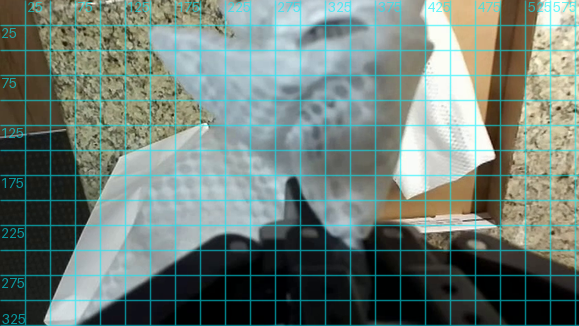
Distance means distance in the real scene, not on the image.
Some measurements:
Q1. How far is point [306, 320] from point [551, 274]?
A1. About 6.0 centimeters.

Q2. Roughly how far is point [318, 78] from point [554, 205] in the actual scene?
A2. Close to 84.3 centimeters.

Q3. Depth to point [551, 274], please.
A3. Looks like 11.7 centimeters.

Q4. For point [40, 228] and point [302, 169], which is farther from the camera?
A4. Point [40, 228] lies farther out.

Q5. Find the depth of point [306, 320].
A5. It's 9.0 centimeters away.

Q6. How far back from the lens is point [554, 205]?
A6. It's roughly 86.3 centimeters from the lens.

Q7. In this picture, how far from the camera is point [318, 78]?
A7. Close to 13.3 centimeters.

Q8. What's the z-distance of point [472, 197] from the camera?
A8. Its depth is about 82.8 centimeters.

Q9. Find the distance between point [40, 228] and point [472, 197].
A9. Approximately 145.1 centimeters.

